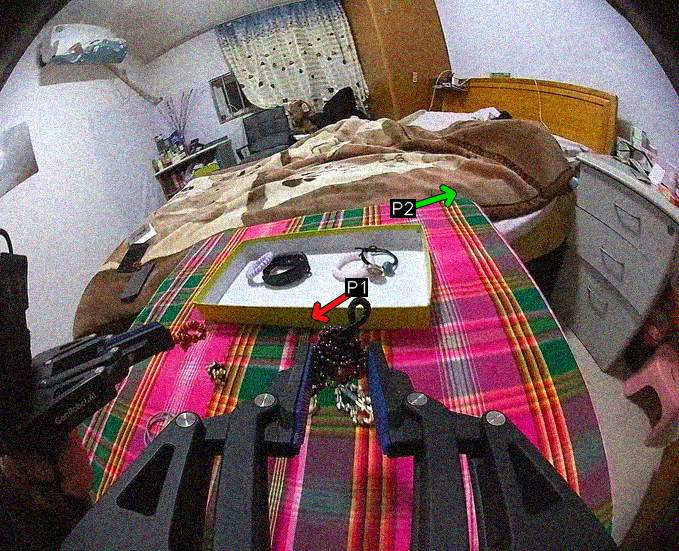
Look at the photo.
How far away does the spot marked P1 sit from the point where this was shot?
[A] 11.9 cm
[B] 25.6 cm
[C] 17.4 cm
B

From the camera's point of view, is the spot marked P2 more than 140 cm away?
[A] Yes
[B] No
B

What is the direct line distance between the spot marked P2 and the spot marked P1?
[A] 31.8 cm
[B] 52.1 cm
B

